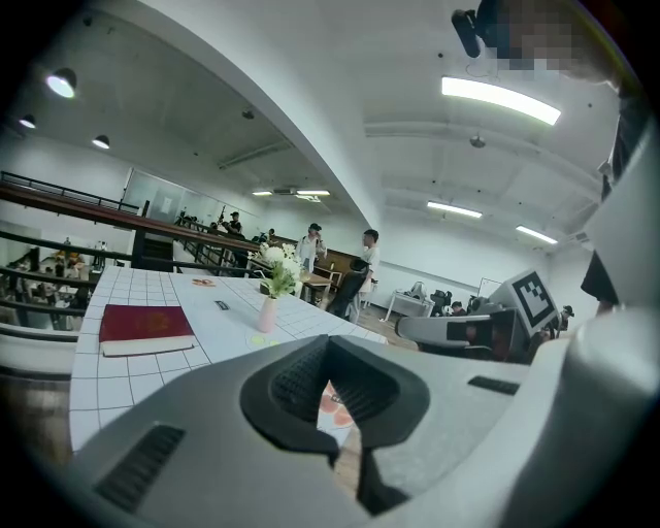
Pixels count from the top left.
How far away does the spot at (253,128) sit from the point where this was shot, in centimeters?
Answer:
249
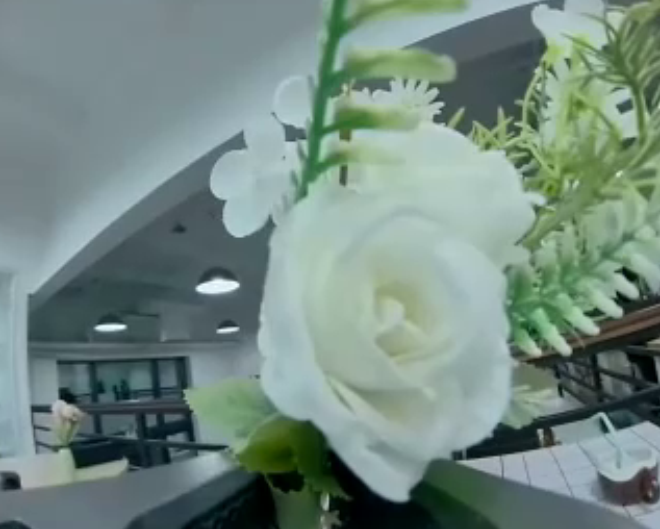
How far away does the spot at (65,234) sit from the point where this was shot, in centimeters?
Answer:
219
